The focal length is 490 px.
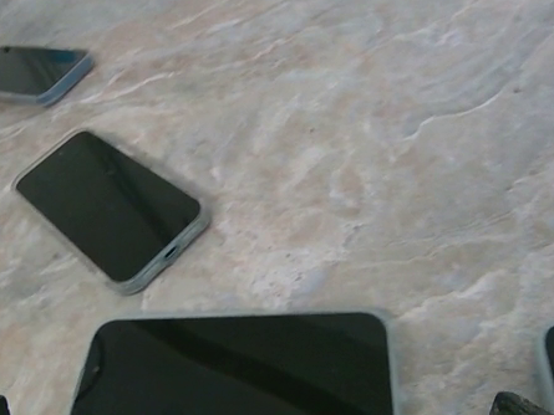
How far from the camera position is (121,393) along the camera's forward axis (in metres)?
0.21

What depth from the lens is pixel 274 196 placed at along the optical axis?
29.4 cm

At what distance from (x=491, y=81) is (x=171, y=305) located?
24.1cm

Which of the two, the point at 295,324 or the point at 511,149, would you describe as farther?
the point at 511,149

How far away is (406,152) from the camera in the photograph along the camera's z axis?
0.30 metres

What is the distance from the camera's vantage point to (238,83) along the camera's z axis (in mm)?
381

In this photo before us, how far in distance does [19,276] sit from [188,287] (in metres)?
0.12

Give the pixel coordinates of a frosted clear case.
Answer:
(163, 265)

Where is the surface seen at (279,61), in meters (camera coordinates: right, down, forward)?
(0.001, -0.113, 0.389)

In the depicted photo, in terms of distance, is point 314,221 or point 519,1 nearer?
point 314,221

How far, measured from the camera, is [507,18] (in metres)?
0.36

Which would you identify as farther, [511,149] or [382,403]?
[511,149]

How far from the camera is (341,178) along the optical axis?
0.29 metres

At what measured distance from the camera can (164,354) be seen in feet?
0.74

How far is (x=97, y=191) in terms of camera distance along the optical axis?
31.4 cm

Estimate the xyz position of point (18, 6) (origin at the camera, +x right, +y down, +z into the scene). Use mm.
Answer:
(-328, -254, 607)

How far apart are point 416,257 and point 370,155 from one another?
0.08m

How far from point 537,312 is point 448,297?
0.04m
